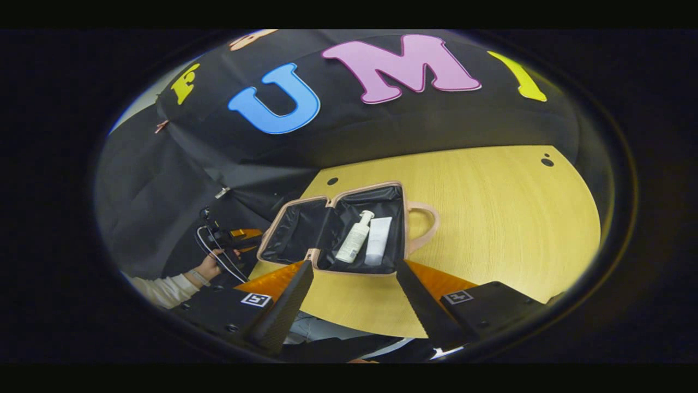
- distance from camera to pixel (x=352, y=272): 0.345 m
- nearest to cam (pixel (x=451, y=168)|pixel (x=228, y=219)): pixel (x=451, y=168)
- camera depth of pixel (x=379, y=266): 0.345 m
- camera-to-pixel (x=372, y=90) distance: 0.332 m
